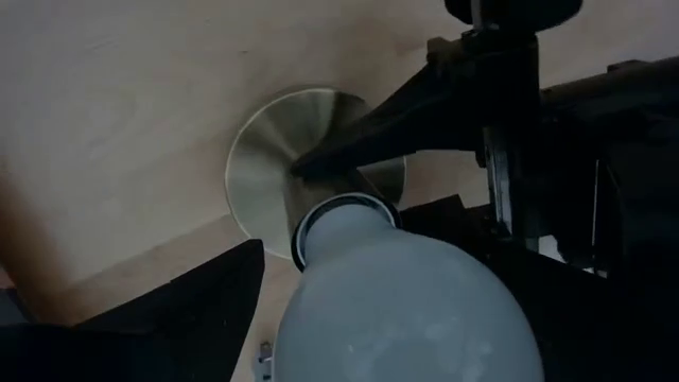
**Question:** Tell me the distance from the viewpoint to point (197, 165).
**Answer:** About 7 inches.

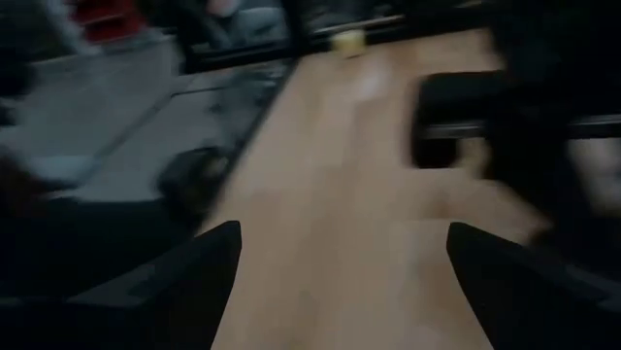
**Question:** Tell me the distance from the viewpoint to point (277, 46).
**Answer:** About 25 inches.

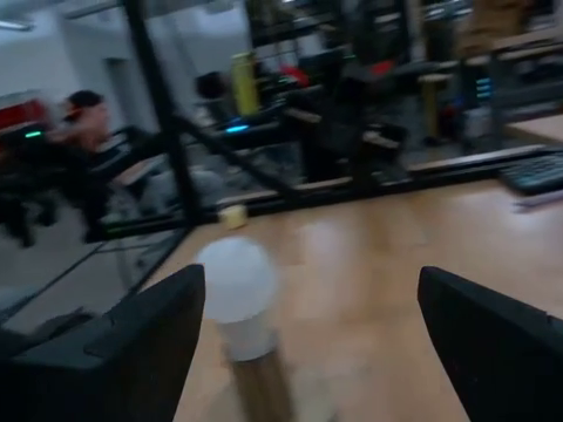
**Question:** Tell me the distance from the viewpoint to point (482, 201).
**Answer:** About 24 inches.

